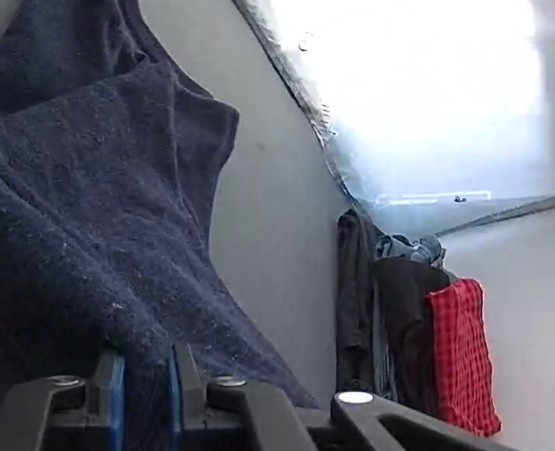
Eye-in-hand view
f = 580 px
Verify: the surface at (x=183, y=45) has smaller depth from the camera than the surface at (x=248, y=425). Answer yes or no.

no

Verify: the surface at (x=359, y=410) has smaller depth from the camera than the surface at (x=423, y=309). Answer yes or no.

yes

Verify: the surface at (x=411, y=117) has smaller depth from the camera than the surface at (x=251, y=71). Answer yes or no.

no

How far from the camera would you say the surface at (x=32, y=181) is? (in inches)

10.9

